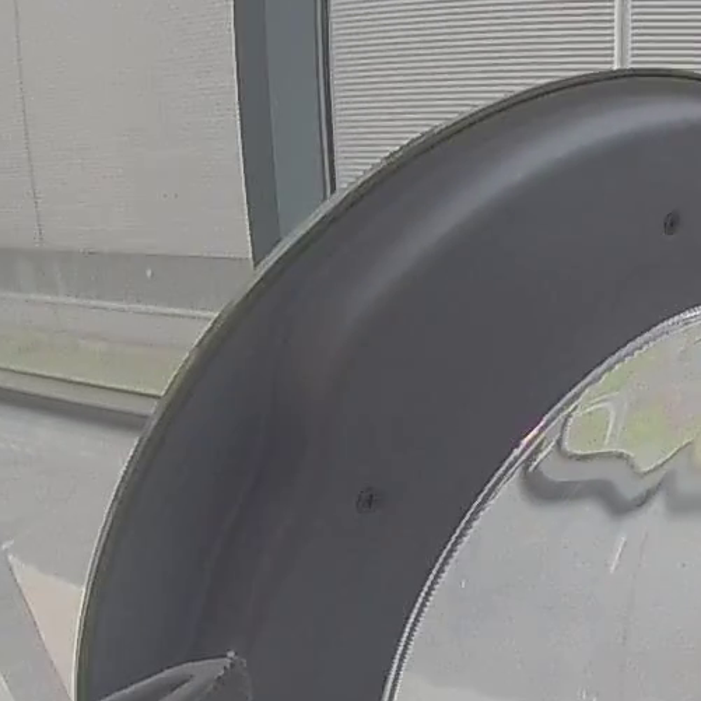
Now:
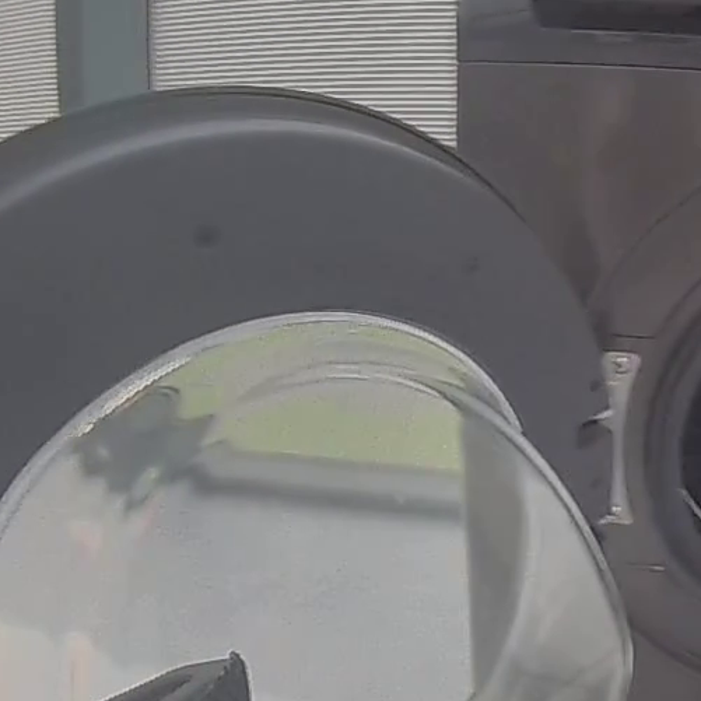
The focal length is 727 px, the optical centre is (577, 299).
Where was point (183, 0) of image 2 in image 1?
out of view
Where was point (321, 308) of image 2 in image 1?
out of view
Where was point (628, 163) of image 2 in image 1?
out of view
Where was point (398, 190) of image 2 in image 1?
out of view
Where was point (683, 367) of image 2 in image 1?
out of view
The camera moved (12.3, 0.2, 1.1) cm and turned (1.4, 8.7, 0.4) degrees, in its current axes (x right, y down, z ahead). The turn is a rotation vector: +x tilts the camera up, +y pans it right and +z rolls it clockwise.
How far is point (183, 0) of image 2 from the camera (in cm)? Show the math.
In image 1: out of view, so can't triangulate
Depth by eye ≈ 107.2 cm
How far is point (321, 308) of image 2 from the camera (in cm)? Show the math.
In image 1: out of view, so can't triangulate
Depth by eye ≈ 27.9 cm
